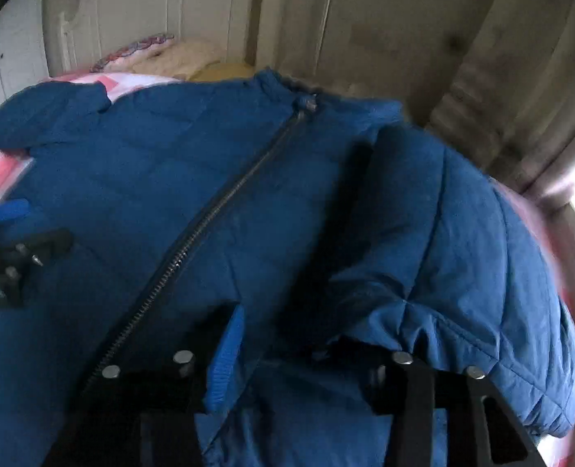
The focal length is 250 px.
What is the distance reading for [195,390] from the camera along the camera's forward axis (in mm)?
58

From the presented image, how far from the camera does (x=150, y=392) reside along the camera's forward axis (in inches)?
2.10

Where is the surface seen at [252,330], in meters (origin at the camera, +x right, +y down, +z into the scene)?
(-0.016, 0.044, 0.109)

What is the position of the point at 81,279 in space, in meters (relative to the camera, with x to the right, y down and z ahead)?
(-0.120, 0.024, 0.109)

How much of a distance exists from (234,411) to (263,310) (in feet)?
0.165

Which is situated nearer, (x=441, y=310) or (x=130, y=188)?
(x=441, y=310)

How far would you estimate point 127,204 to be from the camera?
0.150 metres

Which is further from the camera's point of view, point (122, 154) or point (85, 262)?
point (122, 154)

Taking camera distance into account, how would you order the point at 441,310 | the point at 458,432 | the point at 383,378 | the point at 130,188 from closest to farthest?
the point at 458,432 → the point at 383,378 → the point at 441,310 → the point at 130,188

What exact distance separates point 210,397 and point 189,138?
0.206 meters

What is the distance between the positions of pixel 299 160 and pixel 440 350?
162mm

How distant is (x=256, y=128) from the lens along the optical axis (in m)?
0.221

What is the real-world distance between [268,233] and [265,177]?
0.170 feet

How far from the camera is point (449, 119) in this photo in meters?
0.550

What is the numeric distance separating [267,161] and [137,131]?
0.475 feet

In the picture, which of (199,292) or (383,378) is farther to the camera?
(199,292)

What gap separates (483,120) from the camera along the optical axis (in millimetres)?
473

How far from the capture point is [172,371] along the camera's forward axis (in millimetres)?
63

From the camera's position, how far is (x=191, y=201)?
15.8 centimetres

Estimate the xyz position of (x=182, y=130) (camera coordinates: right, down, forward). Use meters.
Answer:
(-0.099, -0.099, 0.211)

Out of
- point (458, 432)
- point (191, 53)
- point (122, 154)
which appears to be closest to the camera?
point (458, 432)

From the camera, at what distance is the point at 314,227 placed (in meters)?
0.152

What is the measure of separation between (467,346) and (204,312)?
0.126 m
